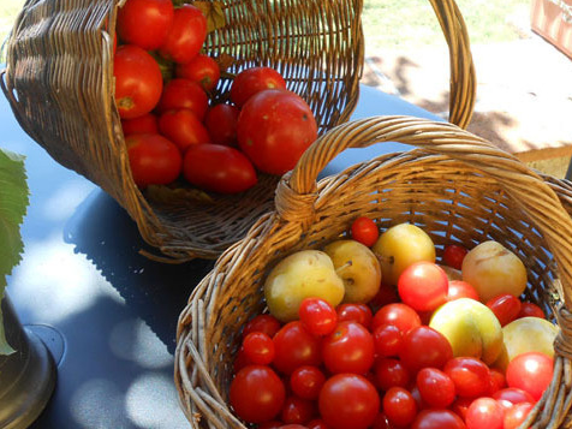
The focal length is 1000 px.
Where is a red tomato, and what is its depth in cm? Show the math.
Location: (275, 130)
Opposite edges: (267, 172), (282, 90)
Size in pixels = sqrt((282 - 267)**2 + (172 - 90)**2) = 83 px
Physical size ~ 7.5 cm
Depth = focal length * physical size / size in pixels = 1000 * 7.5 / 83 = 90.4 cm
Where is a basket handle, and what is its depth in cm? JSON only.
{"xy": [493, 166], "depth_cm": 61.4}
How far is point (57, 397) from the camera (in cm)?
72.9
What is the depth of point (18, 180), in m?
0.601
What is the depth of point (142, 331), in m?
0.787
